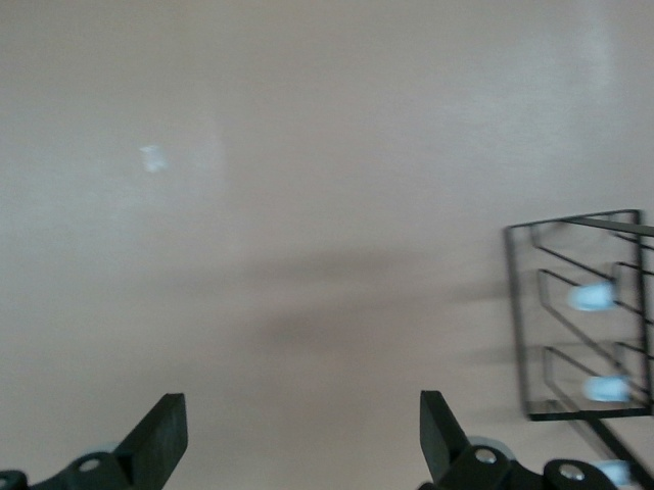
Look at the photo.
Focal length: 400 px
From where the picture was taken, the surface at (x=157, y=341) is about 52.3 cm away.
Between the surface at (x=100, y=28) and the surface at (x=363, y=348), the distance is 50.2 cm.
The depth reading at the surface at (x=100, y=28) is 47.6 cm.
